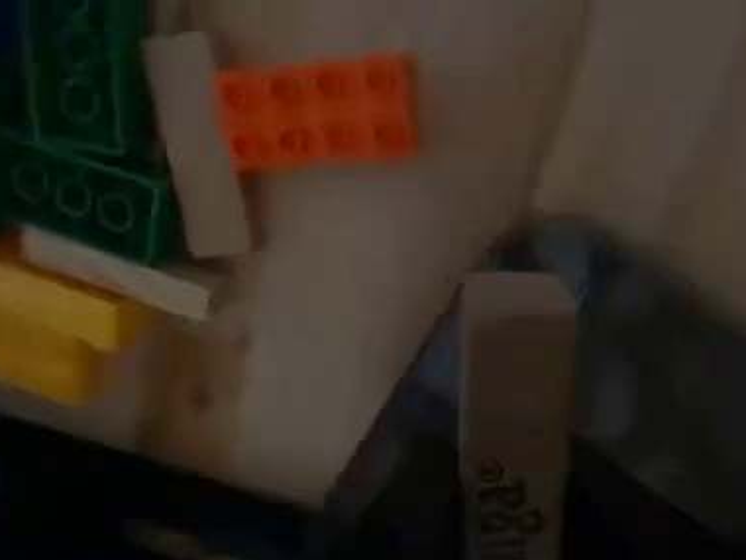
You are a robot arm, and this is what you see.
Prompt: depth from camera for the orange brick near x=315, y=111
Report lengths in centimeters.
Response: 21.2 centimeters

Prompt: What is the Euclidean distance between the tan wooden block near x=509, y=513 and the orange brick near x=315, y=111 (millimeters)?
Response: 170 millimeters

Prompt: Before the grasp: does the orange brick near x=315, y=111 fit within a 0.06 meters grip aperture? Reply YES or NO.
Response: YES

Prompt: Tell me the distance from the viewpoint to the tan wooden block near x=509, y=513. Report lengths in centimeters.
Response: 9.0 centimeters

